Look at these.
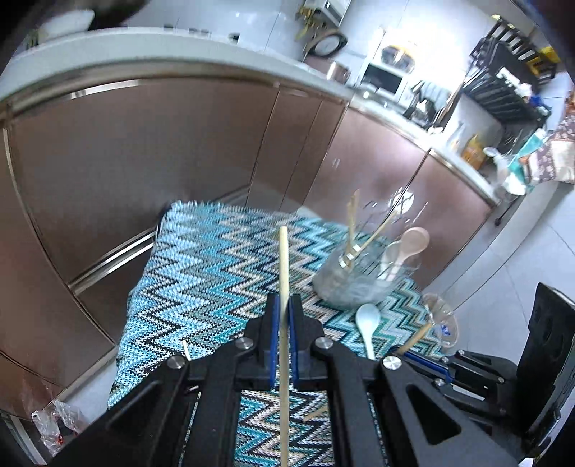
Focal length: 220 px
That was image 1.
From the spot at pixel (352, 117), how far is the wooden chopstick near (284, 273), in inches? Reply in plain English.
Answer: It's about 41.9 inches.
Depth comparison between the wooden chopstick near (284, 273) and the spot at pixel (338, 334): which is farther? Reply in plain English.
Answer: The spot at pixel (338, 334) sits farther back.
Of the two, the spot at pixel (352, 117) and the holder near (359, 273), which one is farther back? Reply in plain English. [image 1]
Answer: The spot at pixel (352, 117) is deeper.
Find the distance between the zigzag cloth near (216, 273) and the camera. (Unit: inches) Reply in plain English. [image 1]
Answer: Roughly 13.8 inches from the viewpoint.
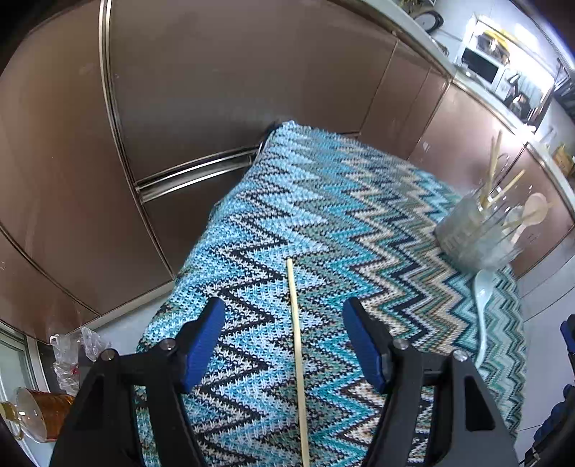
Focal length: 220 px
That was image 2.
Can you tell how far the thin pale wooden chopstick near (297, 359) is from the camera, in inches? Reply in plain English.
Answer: Estimated at 6.3 inches.
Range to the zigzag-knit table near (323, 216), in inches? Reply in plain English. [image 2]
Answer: About 10.2 inches.
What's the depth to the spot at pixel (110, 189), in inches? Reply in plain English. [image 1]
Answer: That's 10.6 inches.
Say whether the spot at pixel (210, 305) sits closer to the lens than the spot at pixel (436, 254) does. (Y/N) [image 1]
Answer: Y
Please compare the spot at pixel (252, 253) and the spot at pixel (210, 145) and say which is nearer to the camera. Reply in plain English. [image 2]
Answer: It's the spot at pixel (252, 253).
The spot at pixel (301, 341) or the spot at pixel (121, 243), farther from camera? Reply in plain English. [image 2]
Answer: It's the spot at pixel (121, 243).
